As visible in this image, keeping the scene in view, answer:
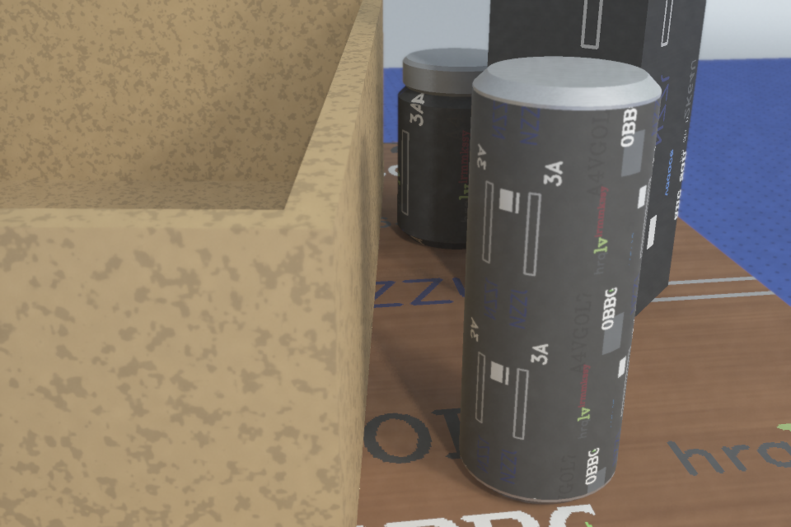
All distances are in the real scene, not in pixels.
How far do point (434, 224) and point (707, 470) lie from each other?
211 millimetres

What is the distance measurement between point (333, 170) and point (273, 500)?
0.078 meters

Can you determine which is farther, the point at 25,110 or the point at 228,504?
the point at 25,110

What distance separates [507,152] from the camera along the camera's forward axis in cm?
24.3

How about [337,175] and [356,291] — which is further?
[356,291]

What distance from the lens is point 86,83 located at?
1.829 ft

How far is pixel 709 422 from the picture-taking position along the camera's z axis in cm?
32.9

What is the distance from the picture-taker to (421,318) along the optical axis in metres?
0.407

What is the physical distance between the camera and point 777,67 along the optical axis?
492.8 centimetres

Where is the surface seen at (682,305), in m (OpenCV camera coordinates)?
(0.135, 0.020, 0.419)

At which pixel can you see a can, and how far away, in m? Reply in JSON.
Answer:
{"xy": [553, 270], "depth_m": 0.249}

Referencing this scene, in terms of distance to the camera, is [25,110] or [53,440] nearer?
[53,440]

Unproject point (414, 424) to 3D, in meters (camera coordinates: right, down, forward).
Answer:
(0.007, 0.059, 0.327)

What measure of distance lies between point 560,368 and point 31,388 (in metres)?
0.144

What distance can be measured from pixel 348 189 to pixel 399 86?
14.167ft

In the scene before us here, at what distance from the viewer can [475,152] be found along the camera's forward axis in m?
0.255

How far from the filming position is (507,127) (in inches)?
9.45

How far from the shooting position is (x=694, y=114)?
3919mm
